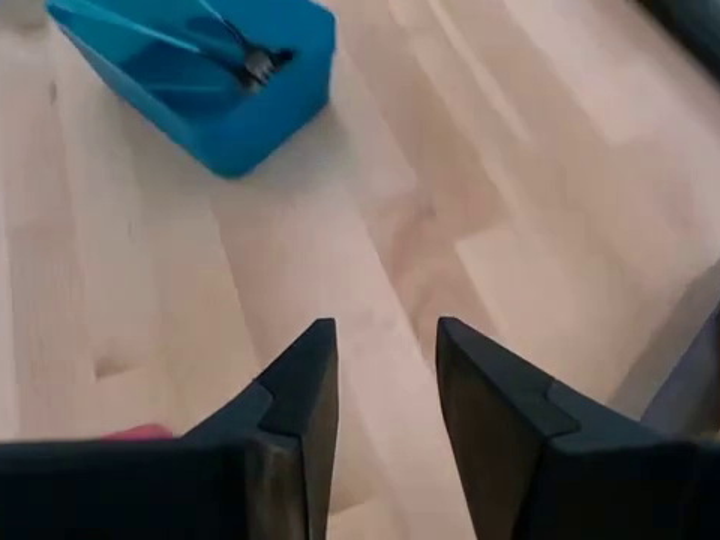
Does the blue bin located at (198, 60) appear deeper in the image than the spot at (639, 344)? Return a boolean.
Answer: true
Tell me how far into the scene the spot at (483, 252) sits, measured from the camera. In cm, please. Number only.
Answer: 32
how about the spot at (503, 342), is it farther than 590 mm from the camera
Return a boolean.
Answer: false
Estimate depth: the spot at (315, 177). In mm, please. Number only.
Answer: 343
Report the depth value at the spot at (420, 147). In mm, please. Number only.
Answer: 353
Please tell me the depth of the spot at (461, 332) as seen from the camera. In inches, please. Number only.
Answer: 4
